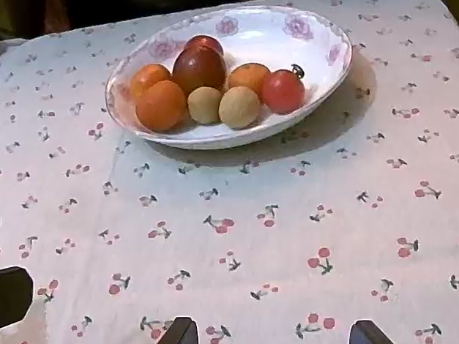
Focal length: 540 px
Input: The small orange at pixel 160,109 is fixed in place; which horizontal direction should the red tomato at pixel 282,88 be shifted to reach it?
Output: left
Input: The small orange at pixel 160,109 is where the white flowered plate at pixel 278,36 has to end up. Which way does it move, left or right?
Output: left
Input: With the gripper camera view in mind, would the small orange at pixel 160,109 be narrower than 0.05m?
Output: yes
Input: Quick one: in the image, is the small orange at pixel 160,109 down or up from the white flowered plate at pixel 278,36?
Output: down
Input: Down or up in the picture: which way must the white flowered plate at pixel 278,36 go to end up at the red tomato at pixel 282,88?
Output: down
